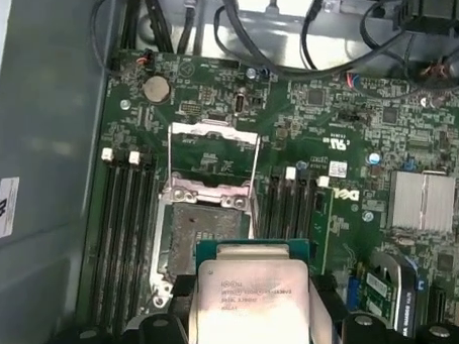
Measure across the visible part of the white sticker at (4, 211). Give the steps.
Real size ≈ 3.1 cm
Edges: (1, 238), (10, 177)
Apparent size = √((10 - 1)² + (238 - 177)²) = 62 px
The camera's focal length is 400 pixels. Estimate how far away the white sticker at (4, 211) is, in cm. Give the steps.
Depth = focal length · real size / apparent size = 400 · 3.1 / 62 = 20.0 cm
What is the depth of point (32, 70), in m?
0.21
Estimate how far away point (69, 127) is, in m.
0.26
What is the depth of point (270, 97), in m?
0.31
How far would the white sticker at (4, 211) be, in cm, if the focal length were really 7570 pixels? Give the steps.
Depth = focal length · real size / apparent size = 7570 · 3.1 / 62 = 378.5 cm
